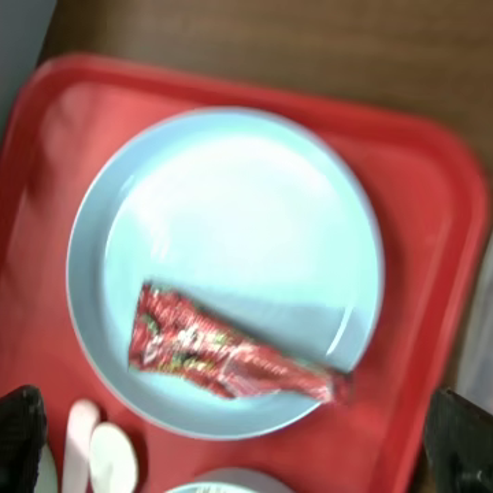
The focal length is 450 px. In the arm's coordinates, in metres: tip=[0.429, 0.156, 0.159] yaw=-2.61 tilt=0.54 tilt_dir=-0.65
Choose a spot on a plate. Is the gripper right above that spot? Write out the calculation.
Plate: at (225, 212)
Spot straight below the gripper: (298, 326)
Error right in the picture ≈ -0.043 m
Error up in the picture ≈ 0.065 m
Picture right, in the arm's axes = (cos(yaw), sin(yaw)) = (cos(-2.61), sin(-2.61)) = (-0.862, -0.507)
Picture up, in the arm's axes = (-sin(yaw), cos(yaw)) = (0.507, -0.862)
Move = error right × picture right + error up × picture up = -0.043 × (-0.862, -0.507) + 0.065 × (0.507, -0.862) = (0.070, -0.034) m
Target = tip + move = (0.429, 0.156) + (0.070, -0.034) = (0.499, 0.122) m
Distance to move = √(0.070² + (-0.034)²) = 0.078 m
Lined up (within 0.02 m)? 0.078 ≥ 0.02, so no
